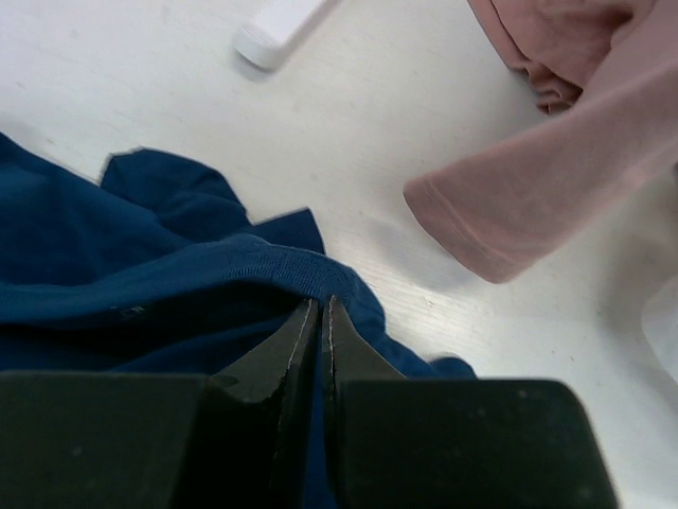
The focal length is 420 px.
- which one is more distant the spot at pixel (x=345, y=282) or the spot at pixel (x=572, y=350)
- That would be the spot at pixel (x=572, y=350).
- Guess how far the spot at pixel (x=378, y=72) is from the lens. Round it.
- It's about 0.30m away.
- Could you estimate how far the spot at pixel (x=661, y=456) is from the camera? Round it.
- Estimated at 0.27m.
- Is the separation between the spot at pixel (x=525, y=159) and the camera under 0.11m? Write 1 for yes and 0 for no.
- 0
- What is the distance between the camera and the spot at pixel (x=361, y=122)? Round it.
- Approximately 0.30m.
- Let me check the distance from the spot at pixel (x=345, y=282) to the spot at pixel (x=661, y=456). Round it.
- It's about 0.27m.
